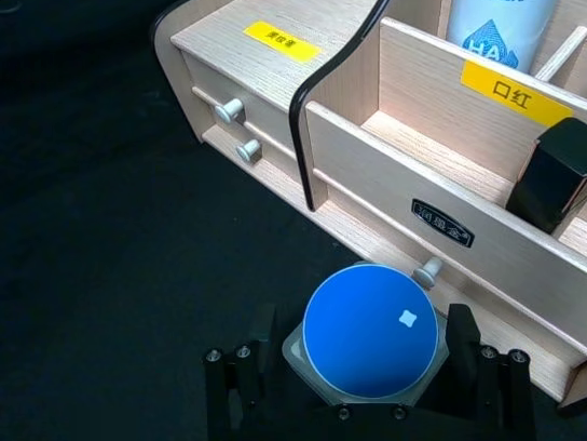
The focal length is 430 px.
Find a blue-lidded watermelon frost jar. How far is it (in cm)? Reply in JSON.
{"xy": [370, 332], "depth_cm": 16.8}
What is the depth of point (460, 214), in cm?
16.8
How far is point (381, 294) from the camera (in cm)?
17.7
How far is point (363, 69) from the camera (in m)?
0.22
